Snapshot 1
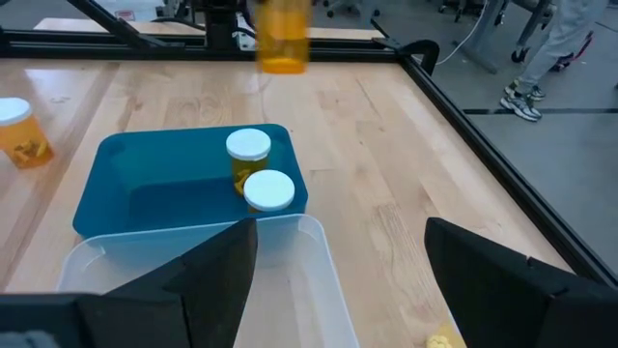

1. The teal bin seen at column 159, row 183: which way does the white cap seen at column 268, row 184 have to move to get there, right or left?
Left.
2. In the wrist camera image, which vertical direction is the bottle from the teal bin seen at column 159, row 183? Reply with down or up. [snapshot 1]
Up.
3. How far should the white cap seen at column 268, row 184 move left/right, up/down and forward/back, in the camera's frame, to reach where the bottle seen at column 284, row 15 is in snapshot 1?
1.9 centimeters to the right, 12.2 centimeters up, 5.9 centimeters back.
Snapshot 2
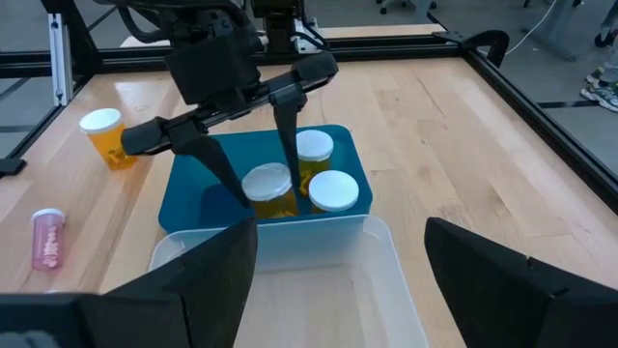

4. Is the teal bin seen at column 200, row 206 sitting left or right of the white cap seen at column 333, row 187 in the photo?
Left.
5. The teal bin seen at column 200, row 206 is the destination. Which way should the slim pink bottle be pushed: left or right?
Right.
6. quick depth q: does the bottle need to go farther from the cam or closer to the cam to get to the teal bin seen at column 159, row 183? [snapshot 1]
Farther.
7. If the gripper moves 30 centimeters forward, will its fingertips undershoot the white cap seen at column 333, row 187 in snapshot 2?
Nope.
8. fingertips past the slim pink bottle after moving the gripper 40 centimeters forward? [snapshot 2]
Yep.
